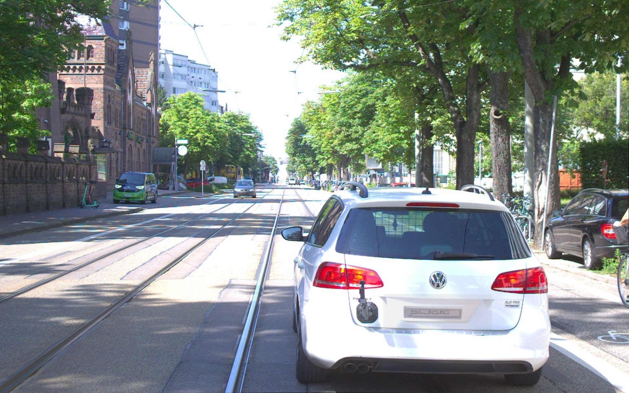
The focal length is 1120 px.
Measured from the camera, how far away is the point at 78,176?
5139 centimetres

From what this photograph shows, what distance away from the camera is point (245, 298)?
13.7m

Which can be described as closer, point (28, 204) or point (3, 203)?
point (3, 203)

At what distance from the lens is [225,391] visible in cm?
793

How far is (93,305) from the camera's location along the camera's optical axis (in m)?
12.8

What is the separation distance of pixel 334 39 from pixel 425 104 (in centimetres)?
1194

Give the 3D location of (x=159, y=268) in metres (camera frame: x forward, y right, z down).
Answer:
(18.03, -2.46, 1.20)

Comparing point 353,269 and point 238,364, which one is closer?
point 353,269

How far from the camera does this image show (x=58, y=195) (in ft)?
153

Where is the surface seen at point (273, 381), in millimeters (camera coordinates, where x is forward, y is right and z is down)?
(8381, -294, 1400)

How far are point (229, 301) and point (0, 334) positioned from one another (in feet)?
11.0

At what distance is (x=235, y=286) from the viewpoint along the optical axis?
49.2ft

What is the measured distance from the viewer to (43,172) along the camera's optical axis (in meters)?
43.5

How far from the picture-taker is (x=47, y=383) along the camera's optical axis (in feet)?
26.7

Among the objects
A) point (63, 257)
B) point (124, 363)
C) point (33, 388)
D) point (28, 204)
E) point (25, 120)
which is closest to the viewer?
point (33, 388)

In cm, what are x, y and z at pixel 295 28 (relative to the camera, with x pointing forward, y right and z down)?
(4836, -73, -701)

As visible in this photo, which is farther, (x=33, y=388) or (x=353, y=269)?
(x=33, y=388)

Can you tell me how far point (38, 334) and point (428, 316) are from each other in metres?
4.89

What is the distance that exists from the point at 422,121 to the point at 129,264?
29496 mm

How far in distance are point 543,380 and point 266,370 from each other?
8.77ft

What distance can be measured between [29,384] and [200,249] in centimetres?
1505

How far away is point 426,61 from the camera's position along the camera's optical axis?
1868 inches

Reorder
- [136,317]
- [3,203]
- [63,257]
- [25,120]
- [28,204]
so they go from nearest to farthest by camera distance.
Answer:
[136,317]
[63,257]
[3,203]
[28,204]
[25,120]
